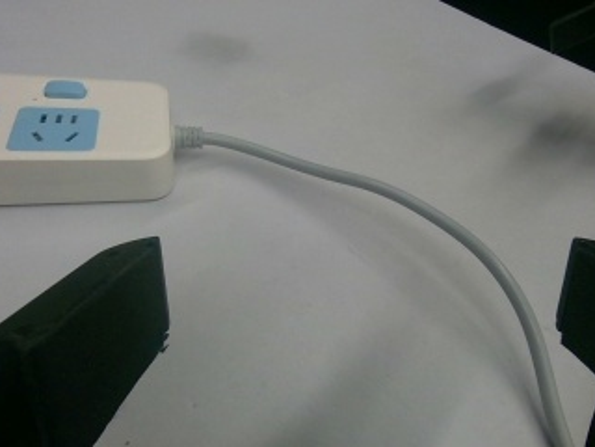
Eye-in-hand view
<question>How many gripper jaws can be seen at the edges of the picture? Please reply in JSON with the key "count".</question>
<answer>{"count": 2}</answer>
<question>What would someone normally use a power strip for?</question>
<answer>Supplying electricity to plugged-in devices</answer>
<question>Distance of the spot at <121, 330> from the lens (cm)? A rough figure will do. Write numbers in words.</question>
<answer>seven centimetres</answer>
<question>Not the pixel distance, the real one: how far is the power strip located at <45, 140> from the spot at <121, 330> (cm)? A rough figure will do. Write numbers in words.</question>
<answer>sixteen centimetres</answer>
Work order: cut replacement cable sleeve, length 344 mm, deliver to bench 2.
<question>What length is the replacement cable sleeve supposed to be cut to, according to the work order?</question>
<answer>344 mm</answer>
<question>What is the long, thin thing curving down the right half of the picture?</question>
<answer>It is a grey electrical cable.</answer>
